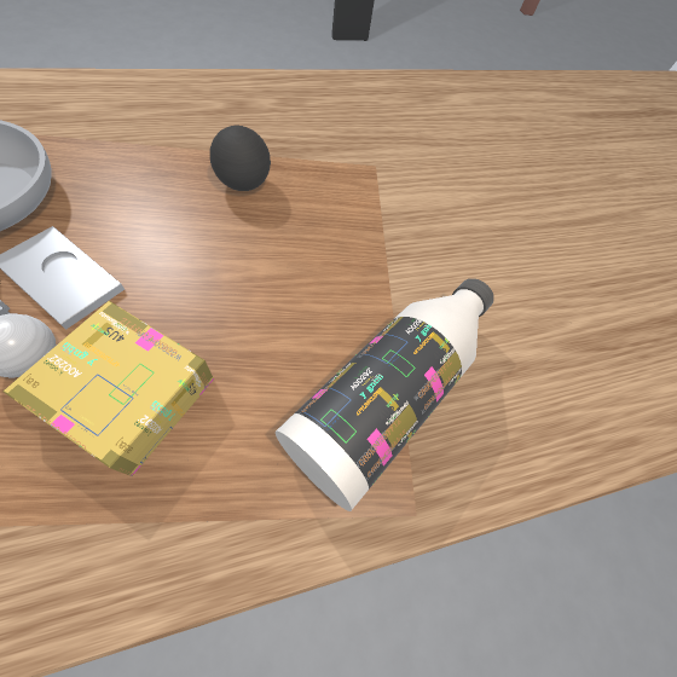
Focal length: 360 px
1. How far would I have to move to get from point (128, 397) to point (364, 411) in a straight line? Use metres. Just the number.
0.145
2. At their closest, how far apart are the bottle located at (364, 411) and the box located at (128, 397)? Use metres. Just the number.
0.067
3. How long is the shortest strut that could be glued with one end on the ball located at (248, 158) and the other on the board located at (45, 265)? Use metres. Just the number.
0.132
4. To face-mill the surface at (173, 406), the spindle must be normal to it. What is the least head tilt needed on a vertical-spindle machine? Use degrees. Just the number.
89
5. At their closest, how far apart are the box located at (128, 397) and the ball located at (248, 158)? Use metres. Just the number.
0.158
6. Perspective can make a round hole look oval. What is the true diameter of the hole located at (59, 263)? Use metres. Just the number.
0.026
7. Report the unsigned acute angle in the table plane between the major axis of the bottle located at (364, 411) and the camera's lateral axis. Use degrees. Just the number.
47
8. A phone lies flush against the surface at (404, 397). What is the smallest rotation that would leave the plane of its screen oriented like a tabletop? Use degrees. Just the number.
23
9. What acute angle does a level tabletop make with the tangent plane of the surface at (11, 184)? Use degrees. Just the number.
0
